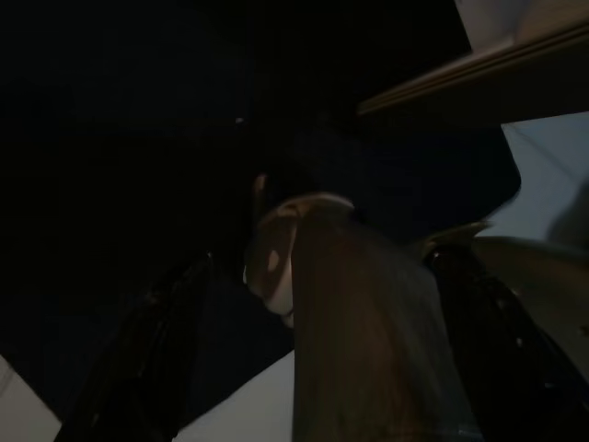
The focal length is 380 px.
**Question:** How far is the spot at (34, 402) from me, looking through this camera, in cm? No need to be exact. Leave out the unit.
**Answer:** 59

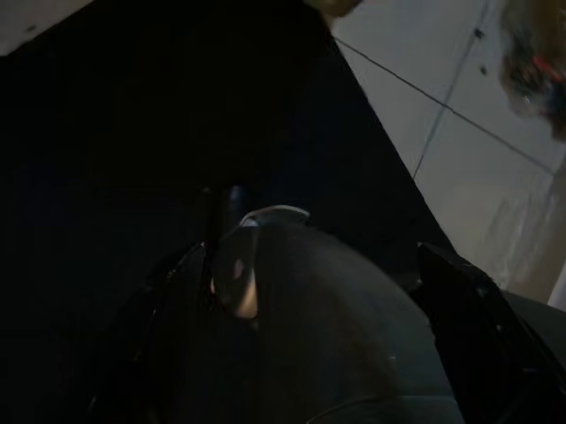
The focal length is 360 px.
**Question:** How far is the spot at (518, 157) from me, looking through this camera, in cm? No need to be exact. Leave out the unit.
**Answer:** 87

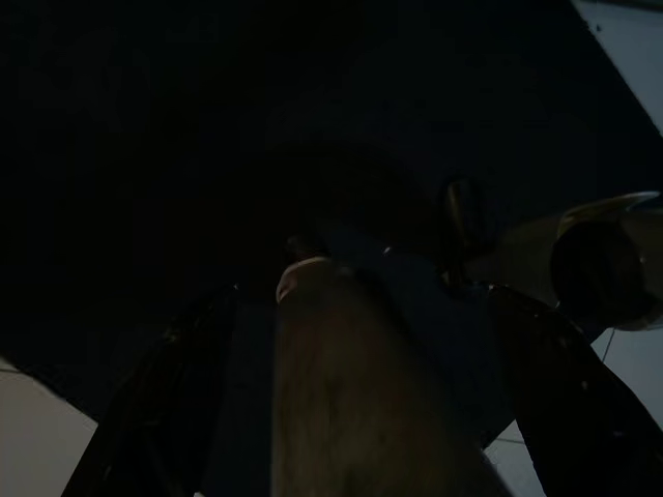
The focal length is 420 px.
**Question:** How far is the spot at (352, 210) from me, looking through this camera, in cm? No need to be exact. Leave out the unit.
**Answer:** 61

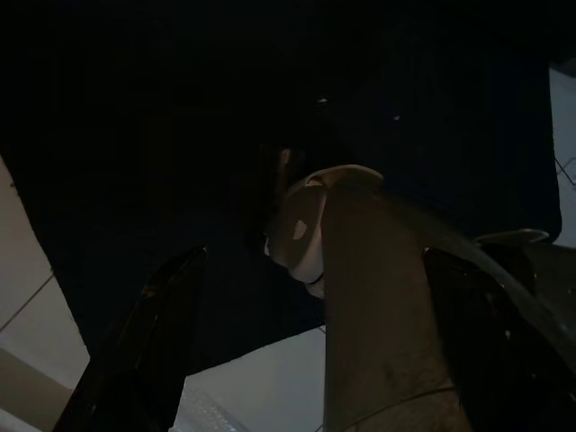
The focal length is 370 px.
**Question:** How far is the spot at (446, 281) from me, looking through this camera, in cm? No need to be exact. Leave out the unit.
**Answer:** 10

